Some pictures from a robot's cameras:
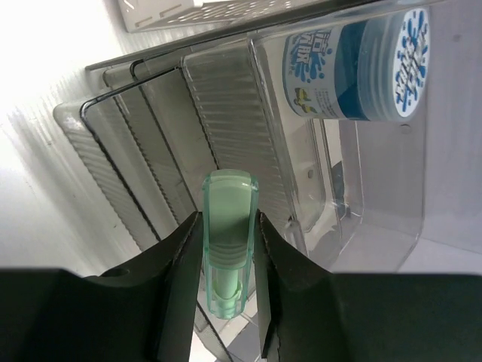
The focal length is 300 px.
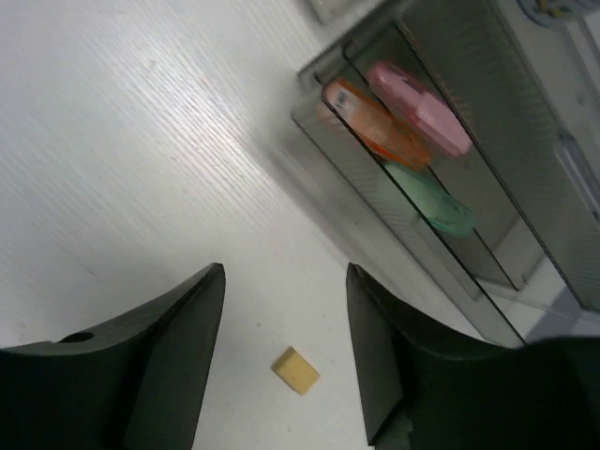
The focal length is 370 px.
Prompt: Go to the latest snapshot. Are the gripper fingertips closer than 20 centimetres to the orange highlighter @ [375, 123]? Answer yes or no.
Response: yes

